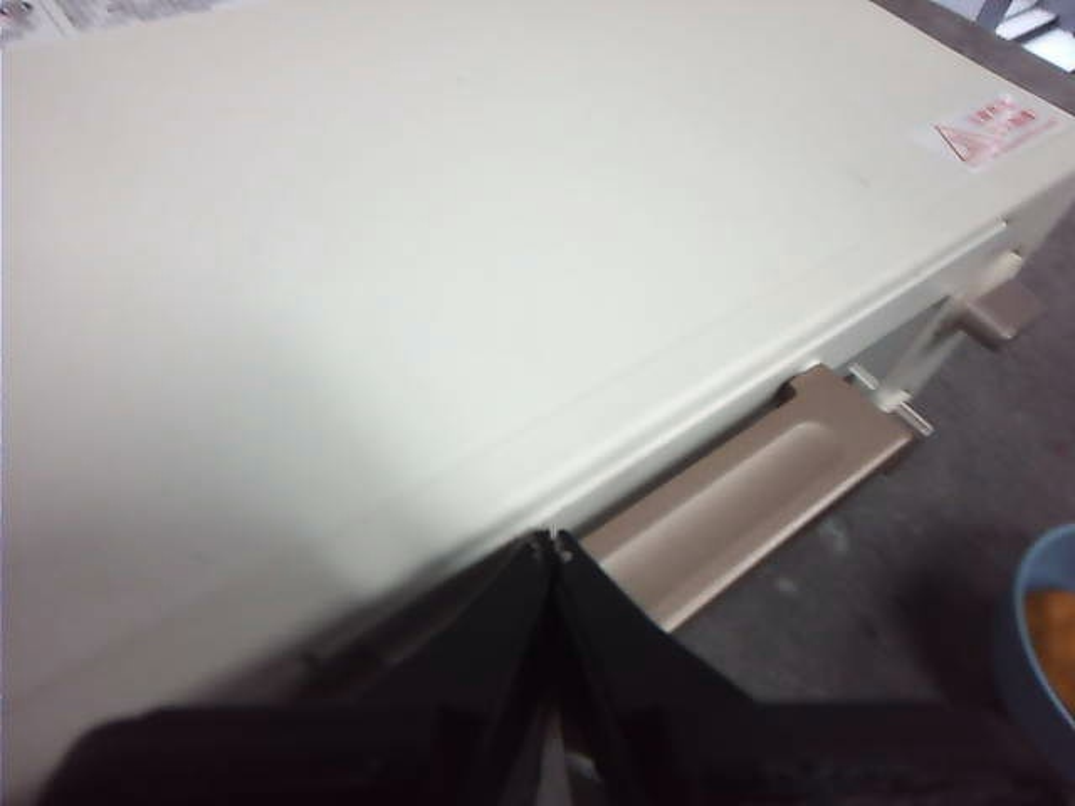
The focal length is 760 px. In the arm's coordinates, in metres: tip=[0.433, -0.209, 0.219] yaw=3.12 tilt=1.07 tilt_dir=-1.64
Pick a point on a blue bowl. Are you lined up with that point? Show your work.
Blue bowl: at (1047, 566)
Spot straight below the gripper: (555, 586)
Offset right in the image ≈ 0.227 m
Offset up in the image ≈ 0.103 m
Image right, in the arm's axes = (cos(yaw), sin(yaw)) = (cos(3.12), sin(3.12)) = (-1.000, 0.022)
Image up, in the arm's axes = (-sin(yaw), cos(yaw)) = (-0.022, -1.000)
Move = offset right * image right + offset up * image up = 0.227 * (-1.000, 0.022) + 0.103 * (-0.022, -1.000) = (-0.229, -0.098) m
Target = tip + move = (0.433, -0.209) + (-0.229, -0.098) = (0.204, -0.307) m
Length of the move = sqrt((-0.229)^2 + (-0.098)^2) = 0.249 m
Lined up (within 0.02 m)? 0.249 >= 0.02, so no
